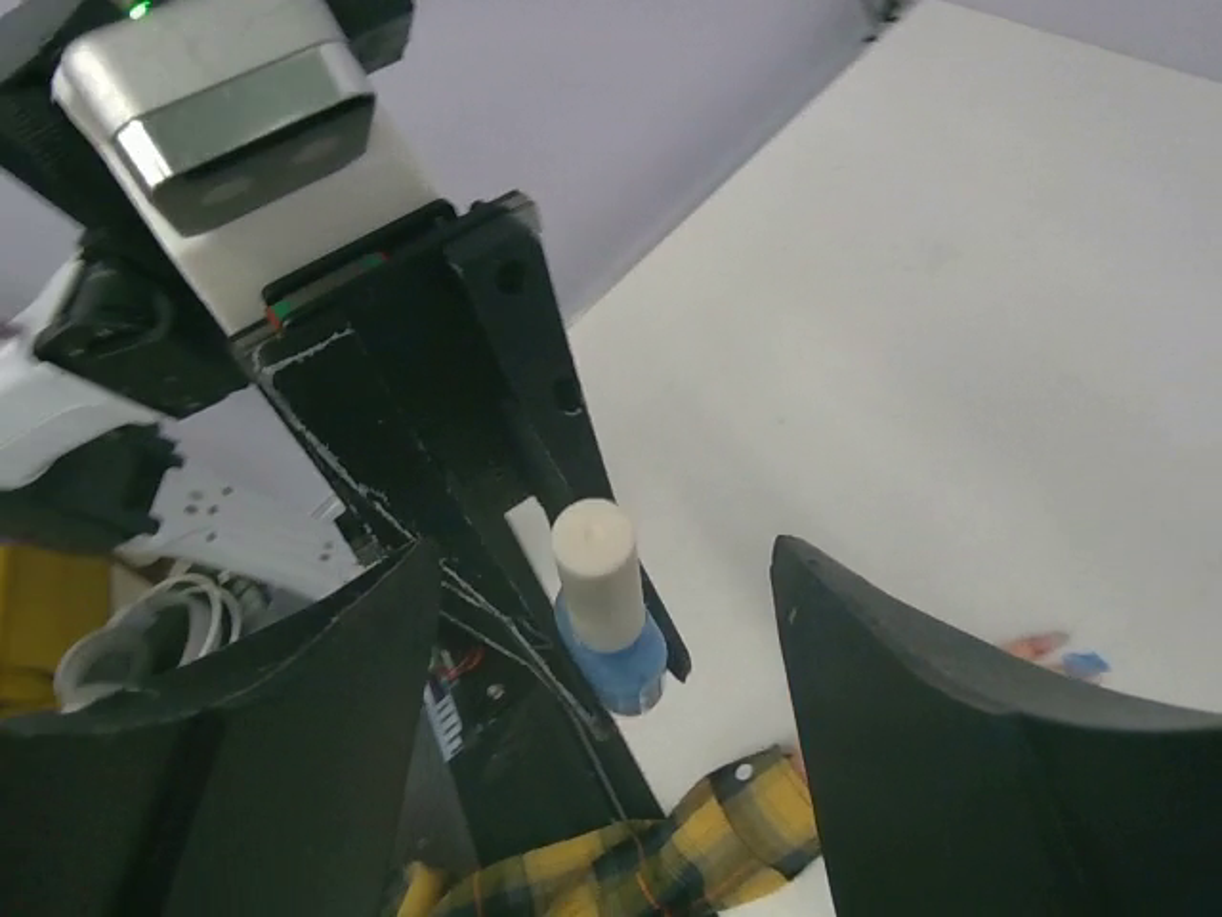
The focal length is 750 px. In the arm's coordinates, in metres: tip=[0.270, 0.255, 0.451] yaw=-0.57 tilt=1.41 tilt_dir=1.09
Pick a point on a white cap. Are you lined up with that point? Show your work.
White cap: pixel (592, 533)
Going straight down, the gripper lands at: (606, 556)
Error right in the image ≈ 0.006 m
Error up in the image ≈ -0.001 m
Image right, in the arm's axes = (cos(yaw), sin(yaw)) = (cos(-0.57), sin(-0.57)) = (0.842, -0.540)
Image up, in the arm's axes = (-sin(yaw), cos(yaw)) = (0.540, 0.842)
Move = error right * image right + error up * image up = 0.006 * (0.842, -0.540) + (-0.001) * (0.540, 0.842) = (0.005, -0.004) m
Goal = tip + move = (0.270, 0.255) + (0.005, -0.004) = (0.275, 0.251) m
Length of the move = sqrt(0.005^2 + (-0.004)^2) = 0.006 m
Lined up (within 0.02 m)? 0.006 < 0.02, so yes
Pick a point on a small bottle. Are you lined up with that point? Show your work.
Small bottle: pixel (613, 639)
Going straight down, the gripper lands at: (606, 556)
Error right in the image ≈ -0.008 m
Error up in the image ≈ -0.011 m
Image right, in the arm's axes = (cos(yaw), sin(yaw)) = (cos(-0.57), sin(-0.57)) = (0.842, -0.540)
Image up, in the arm's axes = (-sin(yaw), cos(yaw)) = (0.540, 0.842)
Move = error right * image right + error up * image up = -0.008 * (0.842, -0.540) + (-0.011) * (0.540, 0.842) = (-0.013, -0.005) m
Goal = tip + move = (0.270, 0.255) + (-0.013, -0.005) = (0.257, 0.250) m
Length of the move = sqrt((-0.013)^2 + (-0.005)^2) = 0.014 m
Lined up (within 0.02 m)? 0.014 < 0.02, so yes
